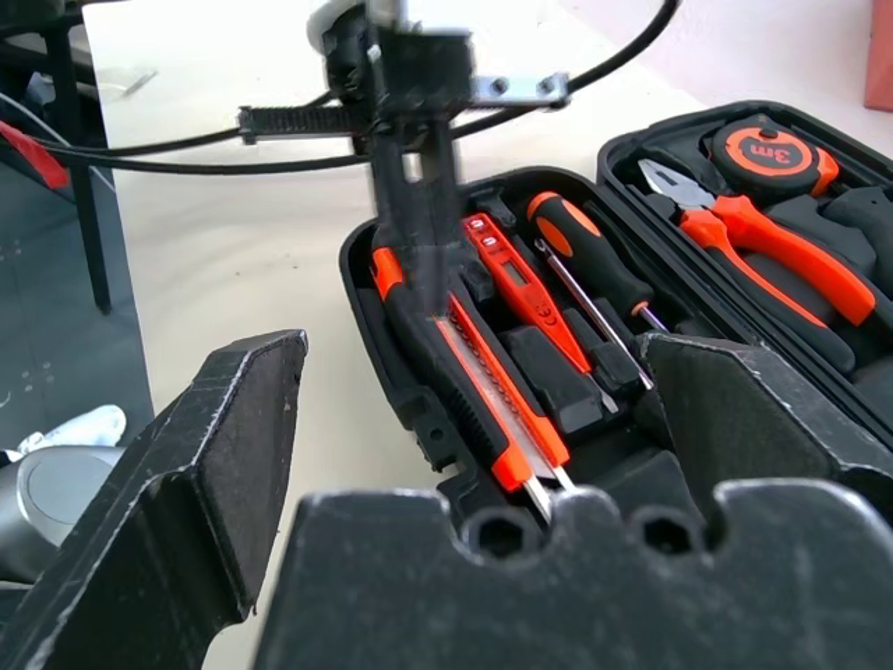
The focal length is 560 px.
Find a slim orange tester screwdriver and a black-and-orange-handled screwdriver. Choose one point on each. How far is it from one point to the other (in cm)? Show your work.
Slim orange tester screwdriver: at (515, 285), depth ≈ 25.3 cm
Black-and-orange-handled screwdriver: at (592, 274), depth ≈ 26.0 cm
Difference across the image ≈ 3.7 cm
Depth difference = 26.0 − 25.3 = 0.7 cm
Distance = √(difference across the image² + depth difference²) = √(3.7² + 0.7²) = 3.8 cm
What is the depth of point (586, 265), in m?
0.262
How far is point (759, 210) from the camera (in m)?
0.292
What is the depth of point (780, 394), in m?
0.067
